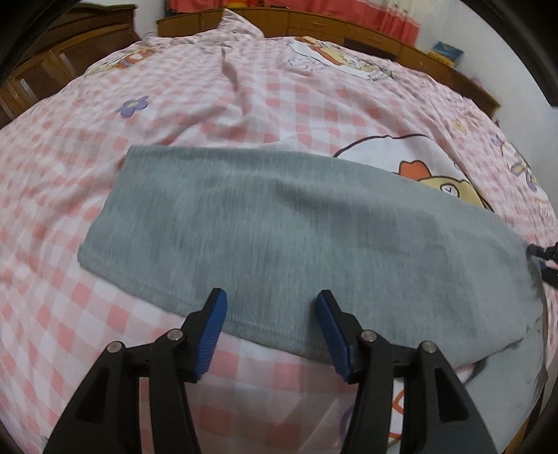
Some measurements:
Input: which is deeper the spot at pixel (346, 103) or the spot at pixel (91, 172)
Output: the spot at pixel (346, 103)
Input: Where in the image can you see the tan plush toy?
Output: no tan plush toy visible
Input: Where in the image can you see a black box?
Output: no black box visible
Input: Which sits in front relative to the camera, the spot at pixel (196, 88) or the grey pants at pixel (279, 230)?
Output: the grey pants at pixel (279, 230)
